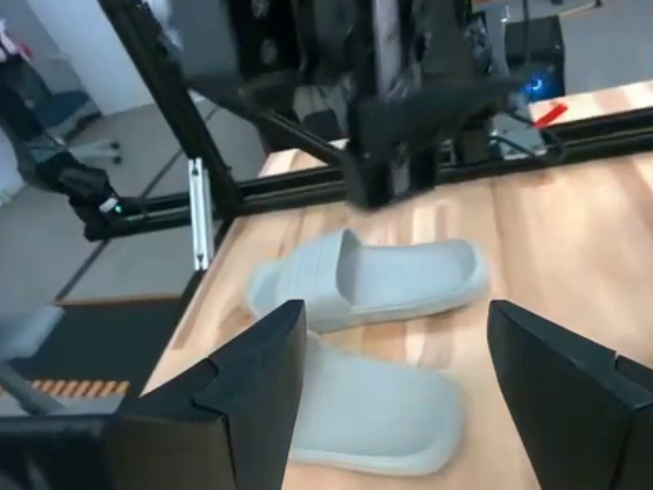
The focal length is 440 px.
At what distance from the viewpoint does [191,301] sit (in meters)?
0.57

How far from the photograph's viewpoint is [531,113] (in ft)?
1.98

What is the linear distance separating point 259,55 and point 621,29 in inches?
143.72

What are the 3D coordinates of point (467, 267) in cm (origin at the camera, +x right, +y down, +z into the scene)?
(13.7, 2.2, 41.8)

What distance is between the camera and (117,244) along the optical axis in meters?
2.66

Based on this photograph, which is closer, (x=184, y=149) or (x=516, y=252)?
(x=516, y=252)

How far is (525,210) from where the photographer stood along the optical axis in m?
0.49

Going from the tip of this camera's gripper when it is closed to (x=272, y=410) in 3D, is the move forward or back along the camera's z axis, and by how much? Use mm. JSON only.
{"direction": "back", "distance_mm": 28}

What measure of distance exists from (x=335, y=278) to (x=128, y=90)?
464.0cm

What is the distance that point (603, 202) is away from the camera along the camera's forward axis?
1.517 ft

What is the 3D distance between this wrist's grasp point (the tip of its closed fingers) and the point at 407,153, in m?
0.12

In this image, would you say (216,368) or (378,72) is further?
(378,72)

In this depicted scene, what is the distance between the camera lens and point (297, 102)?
219 mm

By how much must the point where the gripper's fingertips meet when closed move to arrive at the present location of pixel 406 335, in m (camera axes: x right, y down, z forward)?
(0.056, 0.068, 0.308)

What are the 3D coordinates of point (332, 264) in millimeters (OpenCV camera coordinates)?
(7, 19, 434)

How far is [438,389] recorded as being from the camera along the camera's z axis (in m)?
0.33

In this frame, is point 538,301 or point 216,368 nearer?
point 216,368

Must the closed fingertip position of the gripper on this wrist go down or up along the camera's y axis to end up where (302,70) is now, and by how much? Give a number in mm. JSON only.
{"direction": "up", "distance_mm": 99}

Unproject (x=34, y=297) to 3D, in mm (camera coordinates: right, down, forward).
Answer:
(-1546, 279, 2488)

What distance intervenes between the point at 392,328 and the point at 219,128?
3484mm

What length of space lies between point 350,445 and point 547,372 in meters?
0.28

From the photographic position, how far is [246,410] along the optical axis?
0.219 ft

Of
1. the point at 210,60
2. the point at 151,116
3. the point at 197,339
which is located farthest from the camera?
the point at 151,116

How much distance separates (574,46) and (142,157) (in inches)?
129.86

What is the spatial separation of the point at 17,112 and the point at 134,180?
2.80 meters

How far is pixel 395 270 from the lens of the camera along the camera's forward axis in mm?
449

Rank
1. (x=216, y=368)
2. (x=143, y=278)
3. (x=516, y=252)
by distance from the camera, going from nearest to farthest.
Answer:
(x=216, y=368) → (x=516, y=252) → (x=143, y=278)
